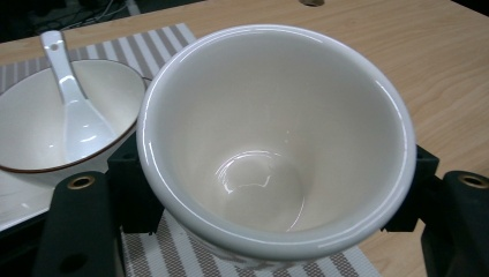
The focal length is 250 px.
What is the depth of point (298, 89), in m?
0.102
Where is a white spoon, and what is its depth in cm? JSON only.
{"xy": [72, 98], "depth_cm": 21.4}
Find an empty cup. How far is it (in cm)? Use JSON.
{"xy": [277, 143], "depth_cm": 12.1}
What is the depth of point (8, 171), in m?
0.152
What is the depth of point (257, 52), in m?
0.096
